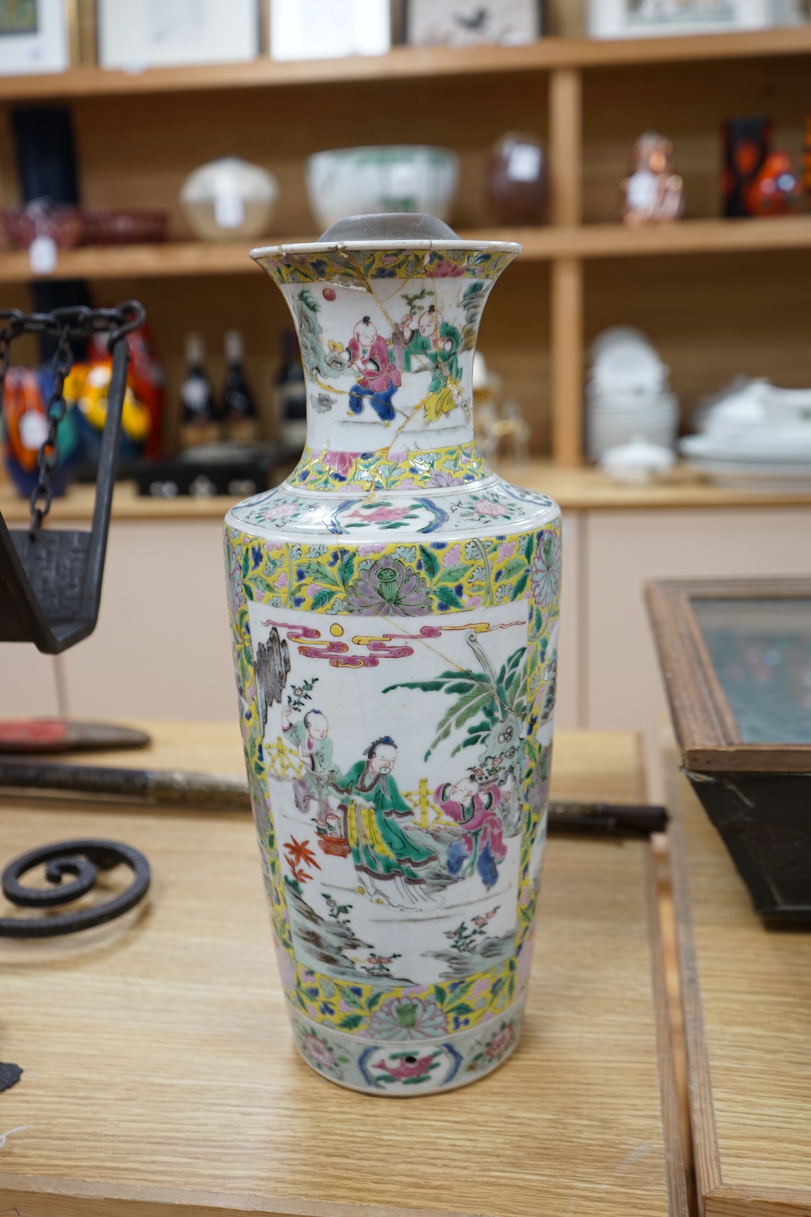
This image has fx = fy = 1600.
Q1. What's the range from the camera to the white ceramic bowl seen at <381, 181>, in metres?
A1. 2.273

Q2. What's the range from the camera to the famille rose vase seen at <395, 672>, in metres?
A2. 0.878

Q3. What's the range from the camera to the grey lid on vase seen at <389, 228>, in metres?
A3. 0.879

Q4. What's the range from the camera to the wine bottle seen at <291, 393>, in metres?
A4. 2.628

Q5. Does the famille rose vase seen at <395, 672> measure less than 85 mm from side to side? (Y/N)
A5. N.

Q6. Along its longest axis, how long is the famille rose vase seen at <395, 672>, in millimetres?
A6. 497

